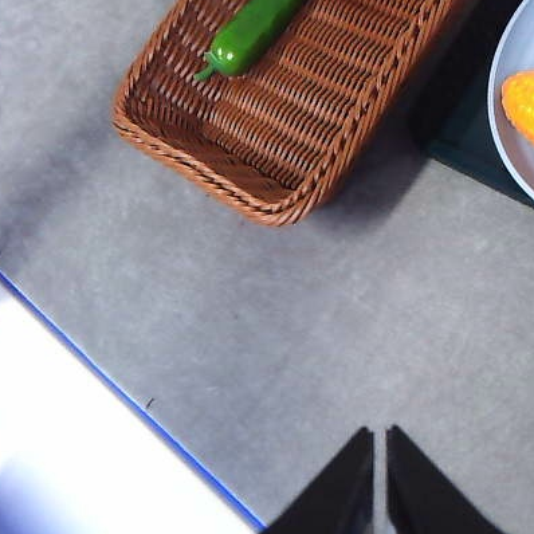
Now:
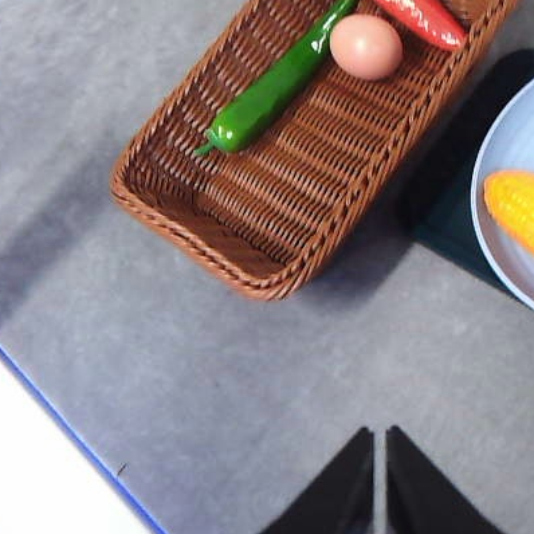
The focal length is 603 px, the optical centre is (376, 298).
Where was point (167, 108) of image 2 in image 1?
[162, 31]
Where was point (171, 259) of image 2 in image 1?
[181, 193]
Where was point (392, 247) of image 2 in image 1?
[406, 165]
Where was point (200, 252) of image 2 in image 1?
[208, 180]
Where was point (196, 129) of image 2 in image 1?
[195, 53]
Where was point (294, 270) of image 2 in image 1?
[305, 192]
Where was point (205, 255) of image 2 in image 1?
[214, 183]
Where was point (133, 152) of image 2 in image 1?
[132, 80]
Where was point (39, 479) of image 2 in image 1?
[70, 417]
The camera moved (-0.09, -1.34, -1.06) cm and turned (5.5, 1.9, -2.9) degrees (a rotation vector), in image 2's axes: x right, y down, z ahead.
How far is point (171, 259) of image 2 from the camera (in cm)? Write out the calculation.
Same point in image 1: (181, 193)
Lens distortion: small
With the camera's turn undone = (181, 193) rotated by (-5.5, -1.9, 2.9) degrees = (165, 241)
Shift in y = 241 − 259 = -18 px
Pixels from centre = 241 − 298 = -57 px
Depth = (focal length × move down − pixels from centre × move ahead) ÷ shift = (603 × (-1.34) − (-57) × (-1.06)) ÷ (-18) = (-808.02 − 60.42) ÷ (-18) = -868.44 ÷ (-18) = 48.2 cm
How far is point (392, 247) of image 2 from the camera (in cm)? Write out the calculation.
Same point in image 1: (406, 165)
Lens distortion: small
With the camera's turn undone = (406, 165) rotated by (-5.5, -1.9, 2.9) degrees = (391, 226)
Shift in y = 226 − 247 = -21 px
Pixels from centre = 226 − 298 = -72 px
Depth = (focal length × move down − pixels from centre × move ahead) ÷ shift = (603 × (-1.34) − (-72) × (-1.06)) ÷ (-21) = (-808.02 − 76.32) ÷ (-21) = -884.34 ÷ (-21) = 42.1 cm
